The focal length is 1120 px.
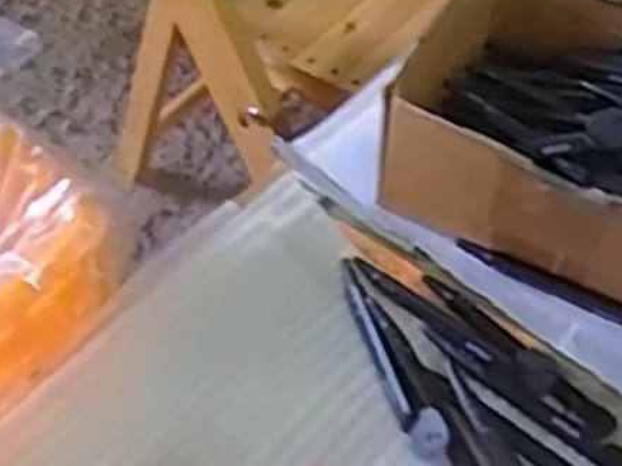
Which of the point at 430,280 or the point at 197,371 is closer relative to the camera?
the point at 197,371

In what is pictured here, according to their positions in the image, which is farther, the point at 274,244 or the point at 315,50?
the point at 315,50

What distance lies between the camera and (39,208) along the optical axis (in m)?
0.460

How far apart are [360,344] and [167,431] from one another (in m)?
0.089

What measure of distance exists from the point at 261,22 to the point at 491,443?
0.590 meters

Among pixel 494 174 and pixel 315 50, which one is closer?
pixel 494 174

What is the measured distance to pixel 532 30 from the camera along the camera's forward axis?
1.725 ft

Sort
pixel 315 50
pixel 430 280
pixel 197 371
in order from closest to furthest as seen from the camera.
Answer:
1. pixel 197 371
2. pixel 430 280
3. pixel 315 50

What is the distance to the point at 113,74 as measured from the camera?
4.201ft

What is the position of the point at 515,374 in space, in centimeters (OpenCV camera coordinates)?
(8.1, 5.6, 45.4)

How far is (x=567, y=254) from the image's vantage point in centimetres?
46.5

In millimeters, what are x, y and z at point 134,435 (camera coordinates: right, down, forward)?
(-65, 75, 418)

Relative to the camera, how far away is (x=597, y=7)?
51.5 centimetres

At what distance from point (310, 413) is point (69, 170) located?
5.52 inches

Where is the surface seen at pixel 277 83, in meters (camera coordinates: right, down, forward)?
(-0.028, -0.125, 0.928)

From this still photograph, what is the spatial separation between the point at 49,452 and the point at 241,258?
116mm

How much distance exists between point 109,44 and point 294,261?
0.892m

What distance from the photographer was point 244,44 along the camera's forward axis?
906 millimetres

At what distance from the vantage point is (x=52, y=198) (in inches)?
18.00

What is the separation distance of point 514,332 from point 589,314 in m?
0.032

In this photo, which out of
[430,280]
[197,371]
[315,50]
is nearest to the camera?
[197,371]

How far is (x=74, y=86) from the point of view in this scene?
125.5 cm

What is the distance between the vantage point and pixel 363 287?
0.480 meters
